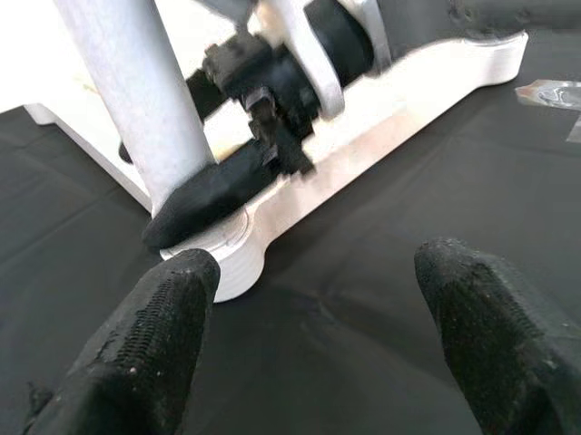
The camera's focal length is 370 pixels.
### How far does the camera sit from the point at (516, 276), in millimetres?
71 mm

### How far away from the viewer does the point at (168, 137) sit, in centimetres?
18.6 cm

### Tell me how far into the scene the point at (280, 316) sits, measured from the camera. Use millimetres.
227 mm

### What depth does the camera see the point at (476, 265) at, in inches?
3.0 in

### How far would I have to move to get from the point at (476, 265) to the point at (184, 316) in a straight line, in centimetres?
6.1 cm

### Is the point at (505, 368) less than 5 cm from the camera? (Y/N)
N

